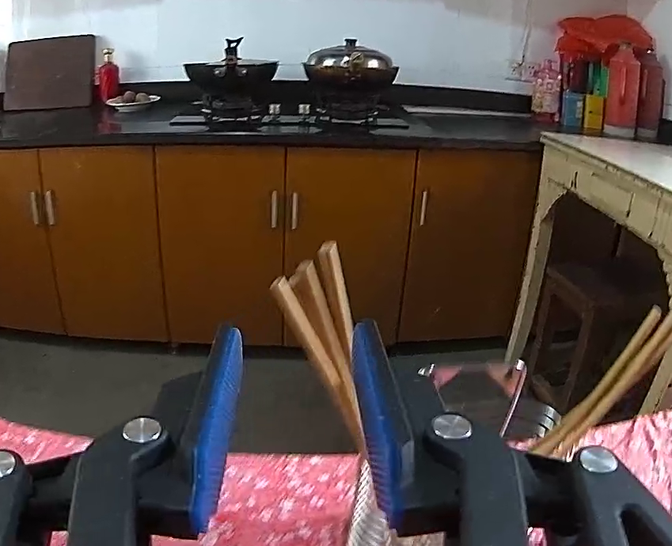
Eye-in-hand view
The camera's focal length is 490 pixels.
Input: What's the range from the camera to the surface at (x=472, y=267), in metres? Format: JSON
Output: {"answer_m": 1.528}
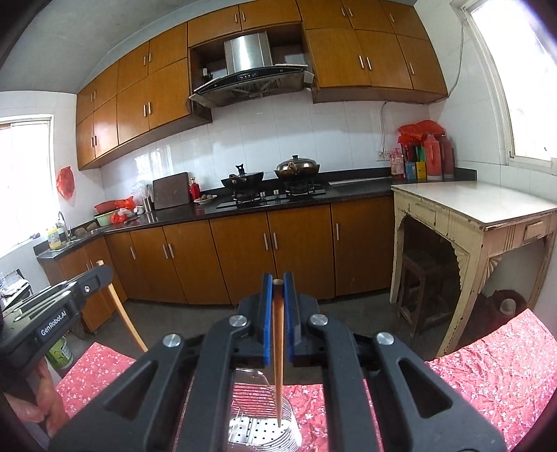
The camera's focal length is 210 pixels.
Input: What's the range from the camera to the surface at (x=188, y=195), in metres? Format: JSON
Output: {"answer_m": 1.760}
